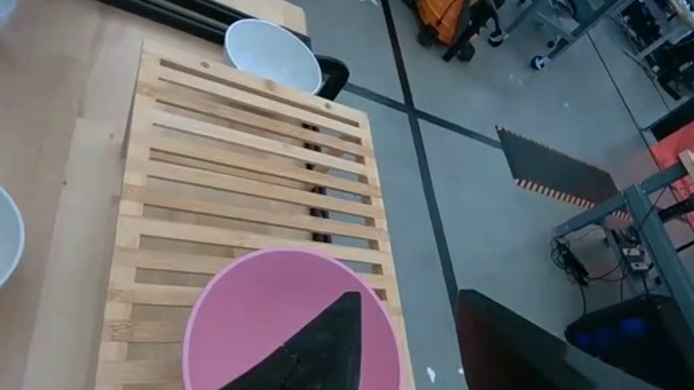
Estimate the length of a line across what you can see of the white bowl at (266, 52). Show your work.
Actual size ≈ 14.8 cm
Opposite edges: (226, 36), (320, 69)
Apparent size = √((320 − 226)² + (69 − 36)²) = 100 px
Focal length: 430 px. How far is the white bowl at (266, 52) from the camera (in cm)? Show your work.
Depth = focal length × actual size ÷ apparent size = 430 × 14.8 ÷ 100 = 63.6 cm
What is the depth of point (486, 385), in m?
0.086
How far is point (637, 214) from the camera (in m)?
2.360
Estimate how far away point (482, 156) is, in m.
2.644
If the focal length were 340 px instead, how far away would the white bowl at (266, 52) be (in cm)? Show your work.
Depth = focal length × actual size ÷ apparent size = 340 × 14.8 ÷ 100 = 50.3 cm
